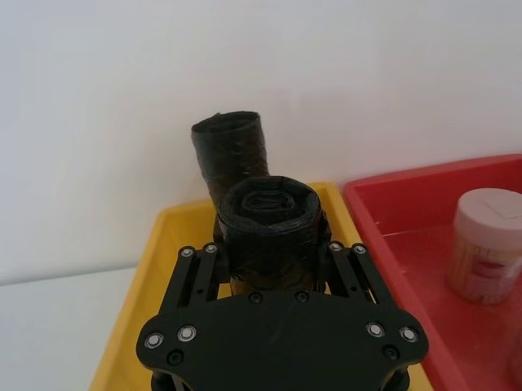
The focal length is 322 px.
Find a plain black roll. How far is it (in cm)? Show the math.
Pixel: (233, 150)
Endpoints: (198, 163), (265, 144)
Apparent span = sqrt((265 - 198)^2 + (163 - 144)^2) = 70 px
True span ≈ 5.2 cm
Depth = focal length * true span / apparent span = 322 * 5.2 / 70 = 23.9 cm
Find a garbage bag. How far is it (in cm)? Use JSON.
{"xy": [265, 220], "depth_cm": 15.9}
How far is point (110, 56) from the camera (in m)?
0.274
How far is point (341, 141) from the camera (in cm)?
31.8
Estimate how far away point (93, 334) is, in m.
0.321
